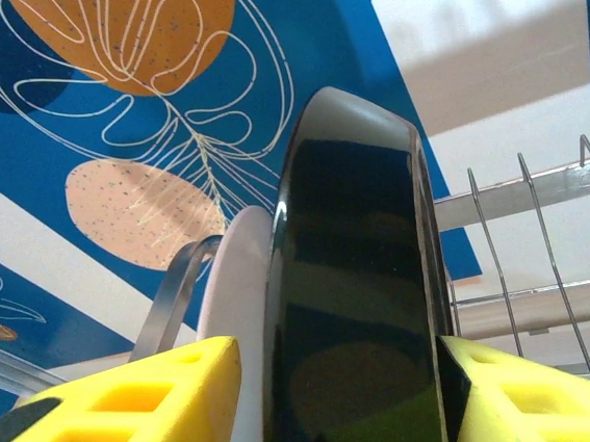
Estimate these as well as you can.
finger-to-dark-rimmed plate seen at (349, 222) gap - 0.03 m.
gripper-frame up/down to the dark plate seen at (355, 305) - 0.02 m up.
